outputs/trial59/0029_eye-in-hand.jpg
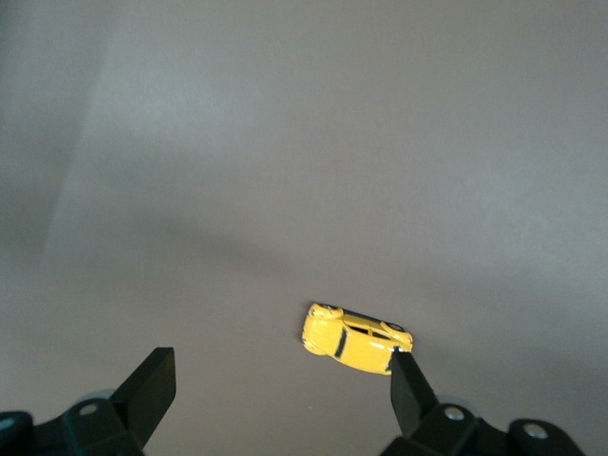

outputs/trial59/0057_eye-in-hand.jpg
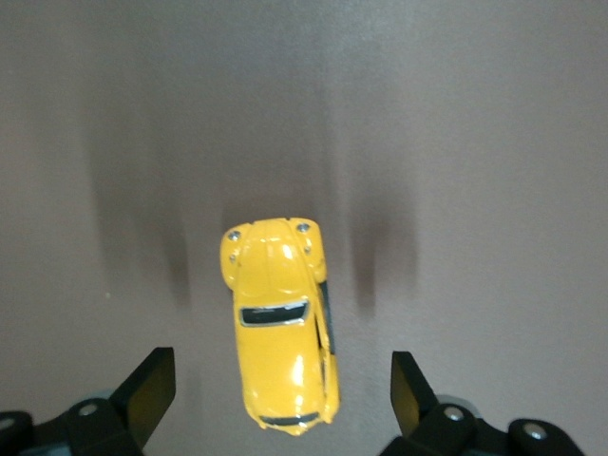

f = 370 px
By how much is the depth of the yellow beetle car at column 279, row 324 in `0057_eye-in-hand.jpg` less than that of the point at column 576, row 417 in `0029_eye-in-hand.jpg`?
20.1 centimetres
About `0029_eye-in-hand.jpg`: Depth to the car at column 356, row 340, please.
33.5 centimetres
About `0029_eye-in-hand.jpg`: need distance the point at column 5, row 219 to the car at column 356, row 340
39.5 centimetres
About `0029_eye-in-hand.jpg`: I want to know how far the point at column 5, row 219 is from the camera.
39.7 centimetres
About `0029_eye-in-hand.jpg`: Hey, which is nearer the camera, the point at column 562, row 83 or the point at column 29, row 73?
the point at column 562, row 83
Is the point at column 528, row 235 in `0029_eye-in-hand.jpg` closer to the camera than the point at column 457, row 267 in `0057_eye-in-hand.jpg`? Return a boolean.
false
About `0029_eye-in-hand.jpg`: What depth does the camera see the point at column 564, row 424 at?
35.6 centimetres
